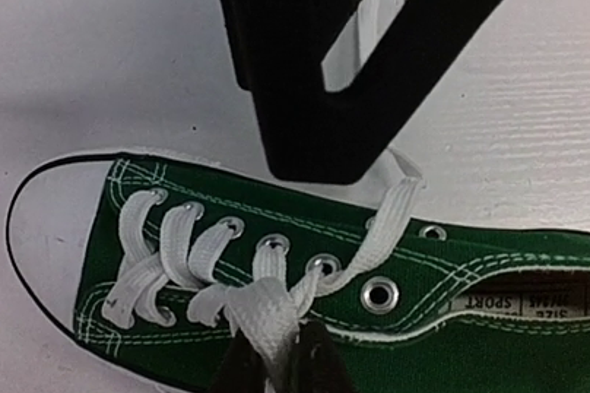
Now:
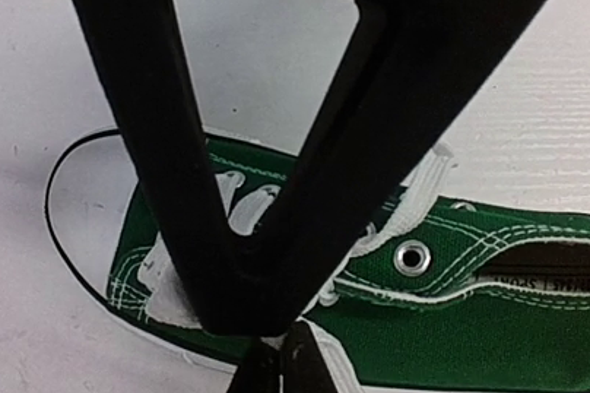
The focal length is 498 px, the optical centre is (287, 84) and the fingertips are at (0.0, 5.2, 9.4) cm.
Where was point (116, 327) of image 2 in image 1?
[86, 359]
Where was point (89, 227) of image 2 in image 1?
[51, 261]
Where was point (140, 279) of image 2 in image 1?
[105, 316]
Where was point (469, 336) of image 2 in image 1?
[444, 363]
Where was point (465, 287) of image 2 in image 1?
[436, 319]
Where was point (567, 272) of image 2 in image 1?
[542, 288]
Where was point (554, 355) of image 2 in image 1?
[532, 378]
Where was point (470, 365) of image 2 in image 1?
[447, 391]
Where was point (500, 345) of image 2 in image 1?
[476, 370]
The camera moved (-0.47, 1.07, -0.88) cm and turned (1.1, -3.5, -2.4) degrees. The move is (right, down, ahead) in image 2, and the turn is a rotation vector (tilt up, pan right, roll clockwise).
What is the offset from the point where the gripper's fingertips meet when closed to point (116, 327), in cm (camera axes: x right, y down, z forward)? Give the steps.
In image 1: (86, 359)
Lens distortion: too large to triangulate
Depth by eye ≈ 19.7 cm
Right of the camera ≈ -7.7 cm
Down from the camera ≈ 10.9 cm
Offset = (right, down, depth) − fingertips = (-7.7, 10.9, 19.7) − (0.0, 5.2, 9.4) = (-7.7, 5.7, 10.3) cm
Is that point where the fingertips would close? no
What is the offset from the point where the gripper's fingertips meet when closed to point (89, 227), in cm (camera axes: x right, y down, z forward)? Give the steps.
In image 1: (51, 261)
Lens distortion: too large to triangulate
Depth by eye ≈ 17.9 cm
Right of the camera ≈ -7.7 cm
Down from the camera ≈ 5.6 cm
Offset = (right, down, depth) − fingertips = (-7.7, 5.6, 17.9) − (0.0, 5.2, 9.4) = (-7.7, 0.4, 8.5) cm
Is that point where the fingertips would close? no
